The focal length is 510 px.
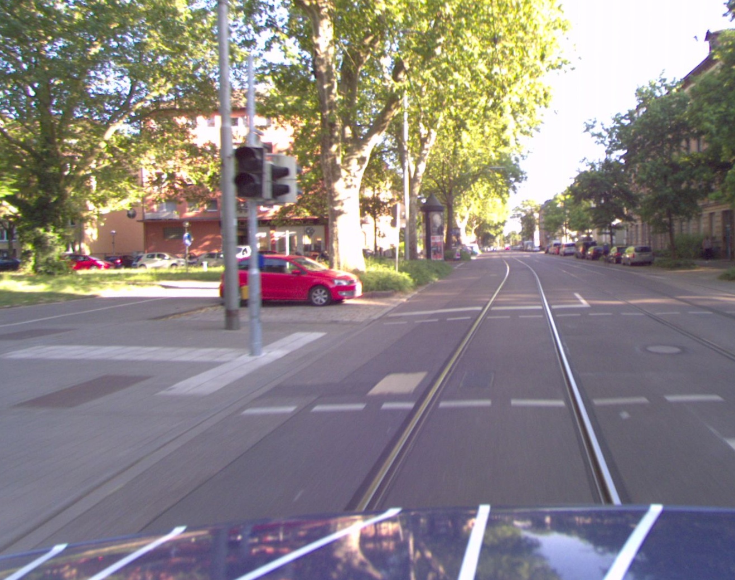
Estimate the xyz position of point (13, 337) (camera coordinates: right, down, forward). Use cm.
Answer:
(-650, 84, 1169)

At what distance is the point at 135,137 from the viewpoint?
1452 inches

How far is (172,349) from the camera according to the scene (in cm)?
975

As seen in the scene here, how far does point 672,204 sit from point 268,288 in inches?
897

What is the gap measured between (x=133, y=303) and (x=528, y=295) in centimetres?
1213

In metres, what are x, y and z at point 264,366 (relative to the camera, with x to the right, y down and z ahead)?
(-1.42, 1.11, 8.27)

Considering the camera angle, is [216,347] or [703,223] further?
[703,223]

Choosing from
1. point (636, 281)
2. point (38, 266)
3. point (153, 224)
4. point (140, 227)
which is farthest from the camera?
point (140, 227)

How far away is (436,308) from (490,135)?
17.5 m

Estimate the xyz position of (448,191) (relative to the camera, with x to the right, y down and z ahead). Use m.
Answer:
(10.05, -12.01, 60.44)

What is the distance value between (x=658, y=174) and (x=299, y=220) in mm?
32764

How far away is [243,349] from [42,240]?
2918 centimetres

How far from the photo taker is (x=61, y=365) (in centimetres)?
881

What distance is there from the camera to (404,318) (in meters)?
12.6

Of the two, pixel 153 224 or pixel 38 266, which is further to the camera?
pixel 153 224

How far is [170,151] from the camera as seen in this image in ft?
116

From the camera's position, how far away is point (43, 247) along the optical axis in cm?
3405

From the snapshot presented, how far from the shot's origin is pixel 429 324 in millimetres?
11264

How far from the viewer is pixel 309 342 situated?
10100 millimetres

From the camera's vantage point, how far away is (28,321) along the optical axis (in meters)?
14.3

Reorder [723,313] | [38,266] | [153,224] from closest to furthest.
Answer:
[723,313] → [38,266] → [153,224]

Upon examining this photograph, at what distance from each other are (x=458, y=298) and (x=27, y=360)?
10.5 metres
